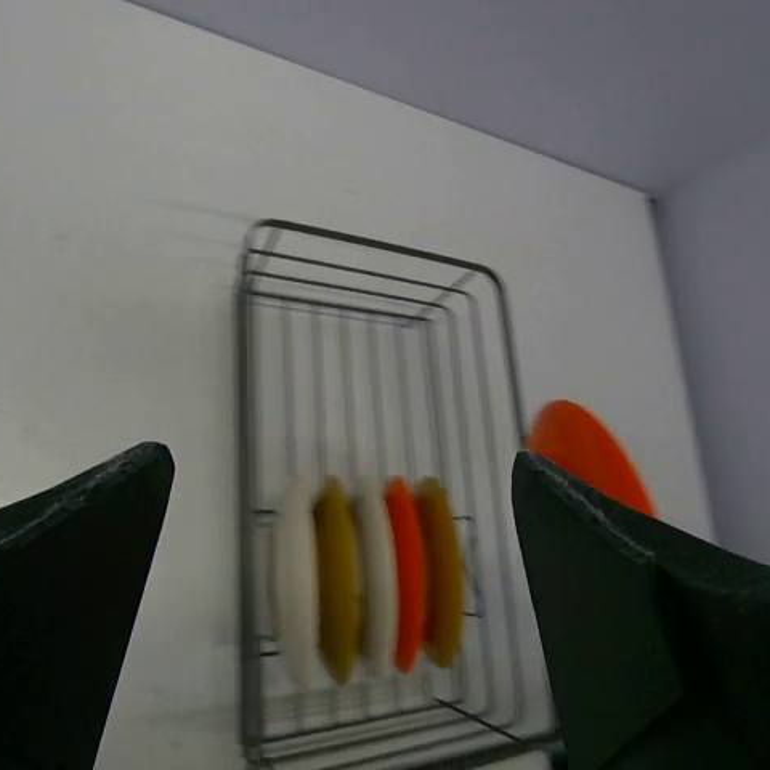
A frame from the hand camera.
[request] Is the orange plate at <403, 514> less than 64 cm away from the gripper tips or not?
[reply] Yes.
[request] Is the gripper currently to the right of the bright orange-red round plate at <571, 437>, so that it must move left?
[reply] No.
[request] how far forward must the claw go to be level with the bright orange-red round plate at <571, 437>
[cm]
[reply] It's 11.2 cm.
